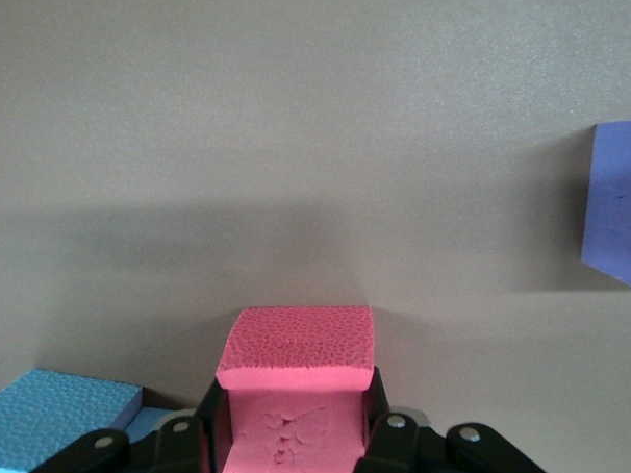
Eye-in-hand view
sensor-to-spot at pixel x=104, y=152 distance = 18.3 cm
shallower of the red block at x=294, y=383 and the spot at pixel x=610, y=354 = The red block at x=294, y=383
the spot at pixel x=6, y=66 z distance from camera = 17.9 cm
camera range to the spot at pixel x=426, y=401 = 19.6 cm
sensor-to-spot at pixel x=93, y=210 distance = 19.0 cm
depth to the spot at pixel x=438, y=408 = 19.7 cm
